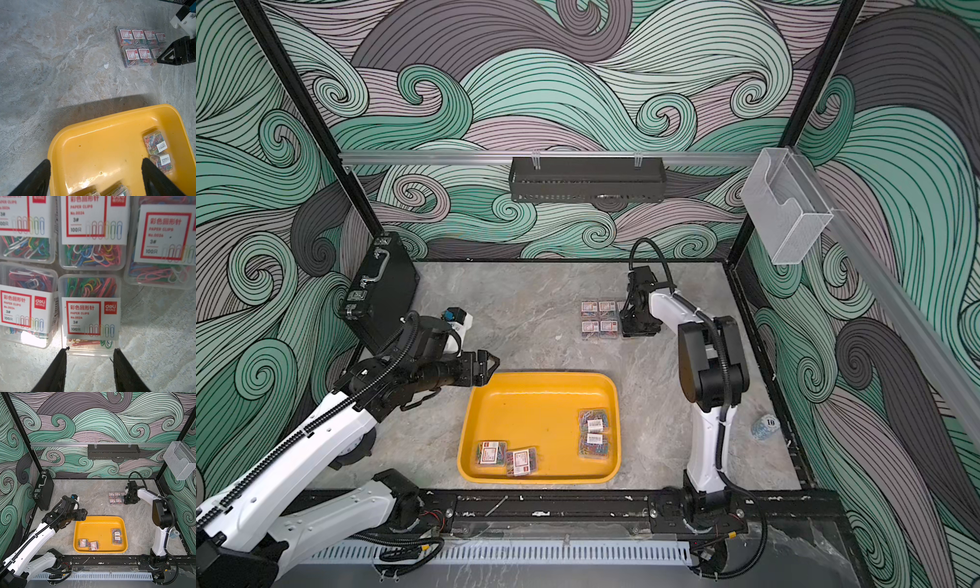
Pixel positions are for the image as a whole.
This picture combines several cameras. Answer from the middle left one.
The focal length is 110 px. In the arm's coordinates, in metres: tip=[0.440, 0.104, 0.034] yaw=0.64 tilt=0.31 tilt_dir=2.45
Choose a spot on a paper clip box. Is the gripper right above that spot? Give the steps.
Paper clip box: pixel (91, 315)
Spot straight below the gripper: (90, 337)
Error right in the picture: about 0.003 m
Error up in the picture: about 0.034 m
Picture right, in the arm's axes = (cos(yaw), sin(yaw)) = (cos(0.64), sin(0.64)) = (0.802, 0.597)
Picture up, in the arm's axes = (-sin(yaw), cos(yaw)) = (-0.597, 0.802)
Move = error right * picture right + error up * picture up = 0.003 * (0.802, 0.597) + 0.034 * (-0.597, 0.802) = (-0.018, 0.029) m
Goal = tip + move = (0.440, 0.104) + (-0.018, 0.029) = (0.422, 0.133) m
Length of the move = sqrt((-0.018)^2 + 0.029^2) = 0.034 m
Lined up (within 0.02 m)? 0.034 >= 0.02, so no
